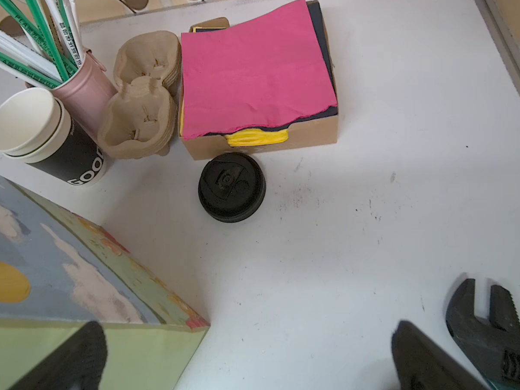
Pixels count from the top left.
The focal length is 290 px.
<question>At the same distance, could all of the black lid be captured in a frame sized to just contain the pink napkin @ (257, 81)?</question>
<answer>Yes</answer>
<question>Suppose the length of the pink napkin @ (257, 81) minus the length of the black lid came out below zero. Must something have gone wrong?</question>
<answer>Yes</answer>
